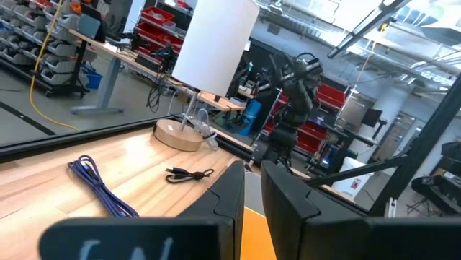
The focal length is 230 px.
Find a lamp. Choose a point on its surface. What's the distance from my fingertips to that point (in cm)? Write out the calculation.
Where the fingertips would meet: pixel (254, 173), depth ~ 11.0 cm
Lamp: pixel (223, 22), depth ~ 54.6 cm
Forward = object depth - fingertip depth = 54.6 - 11.0 = 43.6 cm
Right of the fingertips ~ -3.1 cm
Down from the fingertips ~ -27.7 cm
Straight-line distance = sqrt(forward**2 + right**2 + down**2) = sqrt(43.6**2 + (-3.1)**2 + (-27.7)**2) = 51.7 cm
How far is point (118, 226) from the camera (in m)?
0.04
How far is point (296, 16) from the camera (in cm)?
451.6
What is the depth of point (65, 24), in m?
2.25
